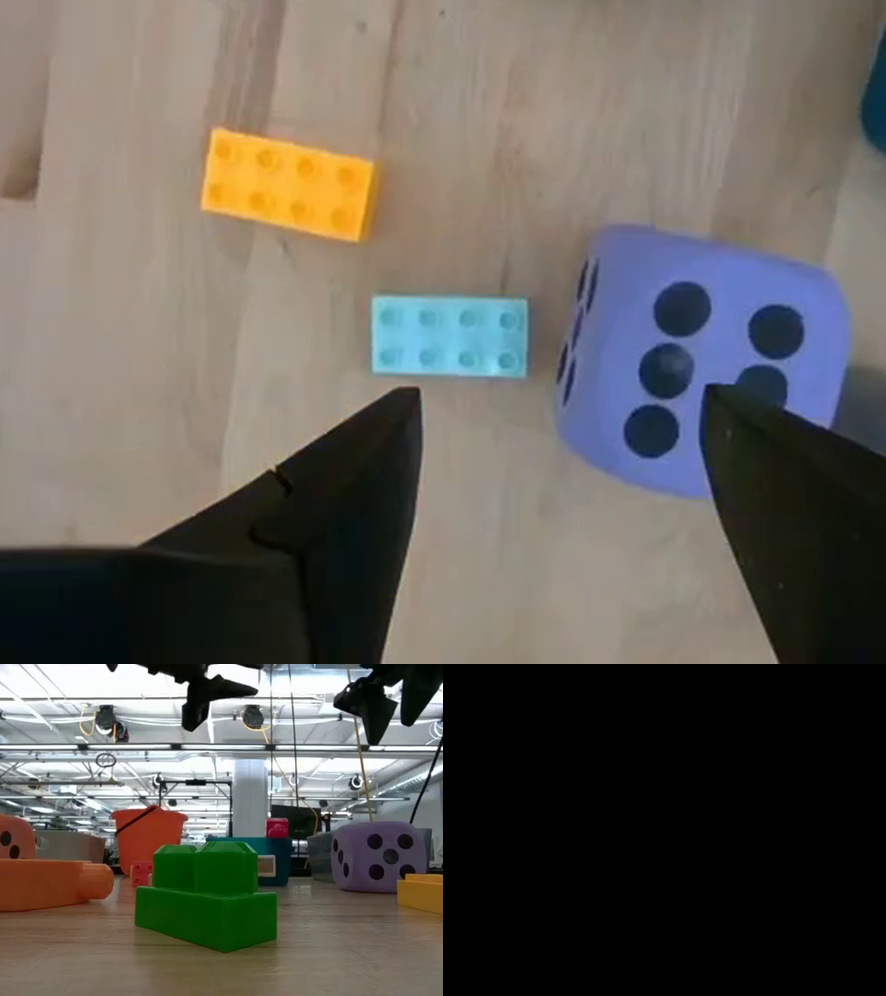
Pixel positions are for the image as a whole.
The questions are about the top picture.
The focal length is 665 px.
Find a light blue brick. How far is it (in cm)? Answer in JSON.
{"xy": [453, 338], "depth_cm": 26.8}
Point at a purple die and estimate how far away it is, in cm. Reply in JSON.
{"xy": [699, 340], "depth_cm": 19.7}
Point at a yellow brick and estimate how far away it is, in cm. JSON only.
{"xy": [289, 186], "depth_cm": 25.3}
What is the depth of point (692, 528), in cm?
28.4
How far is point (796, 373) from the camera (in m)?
0.196
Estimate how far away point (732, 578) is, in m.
0.286
